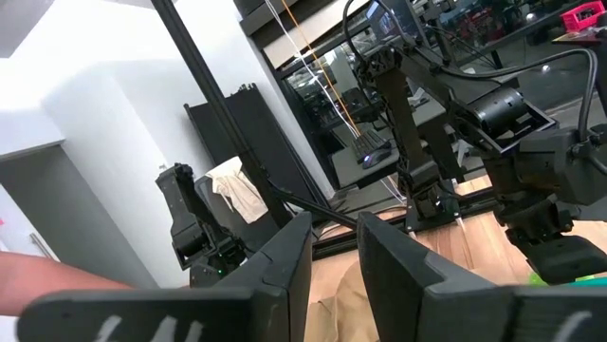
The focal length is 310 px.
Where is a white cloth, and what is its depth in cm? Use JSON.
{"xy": [232, 185], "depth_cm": 202.8}
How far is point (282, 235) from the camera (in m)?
0.085
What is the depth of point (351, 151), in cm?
153.8
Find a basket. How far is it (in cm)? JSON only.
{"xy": [576, 24], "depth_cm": 198.1}
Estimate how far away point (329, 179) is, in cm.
373.5
